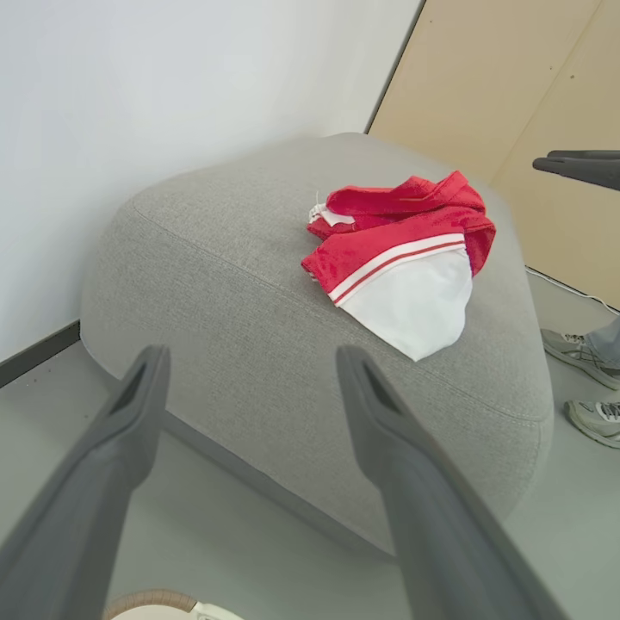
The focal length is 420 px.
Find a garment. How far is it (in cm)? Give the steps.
Pixel: (397, 259)
Endpoints: (354, 316), (458, 172)
Size in pixels = sqrt((458 - 354)^2 + (316 - 172)^2) = 178 px
Physical size: about 17.9 cm
Distance = focal length * physical size / size in pixels = 420 * 17.9 / 178 = 42.2 cm
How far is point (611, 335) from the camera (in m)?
1.064
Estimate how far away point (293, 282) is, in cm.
41.9
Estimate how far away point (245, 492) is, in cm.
57.1
